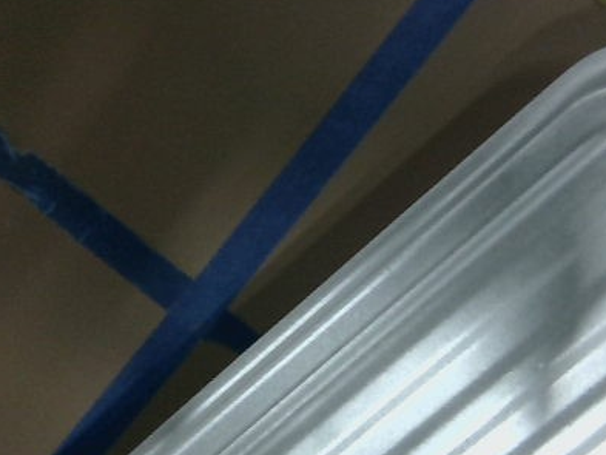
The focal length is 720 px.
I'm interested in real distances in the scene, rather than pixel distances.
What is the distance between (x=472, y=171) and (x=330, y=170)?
32 millimetres

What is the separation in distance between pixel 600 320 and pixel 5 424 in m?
0.15

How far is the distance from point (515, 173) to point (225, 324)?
76 mm

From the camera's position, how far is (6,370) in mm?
177

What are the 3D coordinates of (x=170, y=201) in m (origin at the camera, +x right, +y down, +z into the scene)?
(-0.030, -0.006, 0.169)

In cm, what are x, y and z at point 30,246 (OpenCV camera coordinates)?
(-6.3, 0.4, 17.2)

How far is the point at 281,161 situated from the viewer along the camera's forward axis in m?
0.17

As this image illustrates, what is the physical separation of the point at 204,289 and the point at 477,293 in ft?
0.21

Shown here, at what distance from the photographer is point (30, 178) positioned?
17.0cm

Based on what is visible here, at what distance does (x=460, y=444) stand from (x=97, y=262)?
97 millimetres

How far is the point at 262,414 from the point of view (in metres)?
0.17

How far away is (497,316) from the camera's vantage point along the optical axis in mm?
165

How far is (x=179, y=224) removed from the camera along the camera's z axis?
169 millimetres

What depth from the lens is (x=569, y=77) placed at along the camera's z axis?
0.14 metres

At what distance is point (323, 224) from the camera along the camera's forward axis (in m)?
0.17

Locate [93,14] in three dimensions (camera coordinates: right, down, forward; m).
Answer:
(-0.046, -0.047, 0.165)

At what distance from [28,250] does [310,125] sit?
0.236ft

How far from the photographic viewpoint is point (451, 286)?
16.5 cm
